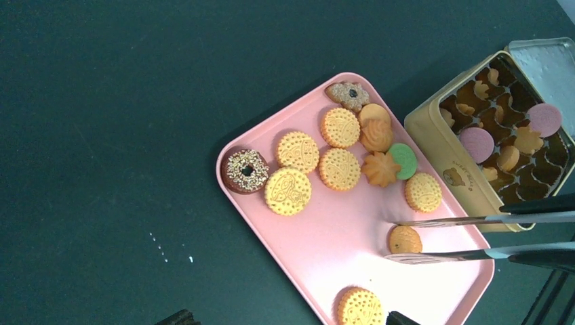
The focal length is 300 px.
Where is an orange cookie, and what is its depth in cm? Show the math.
Position in the image: (340, 124)
Edges: (337, 147), (343, 108)
Size in pixels = √((343 − 337)² + (147 − 108)²) = 39 px
Real size ≈ 4.7 cm
Depth = focal length × real size ÷ size in pixels = 300 × 4.7 ÷ 39 = 36.2 cm
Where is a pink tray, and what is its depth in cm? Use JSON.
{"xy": [326, 245], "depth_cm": 30.2}
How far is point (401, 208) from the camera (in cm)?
34.4
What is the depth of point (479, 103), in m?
0.372
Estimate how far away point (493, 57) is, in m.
0.383
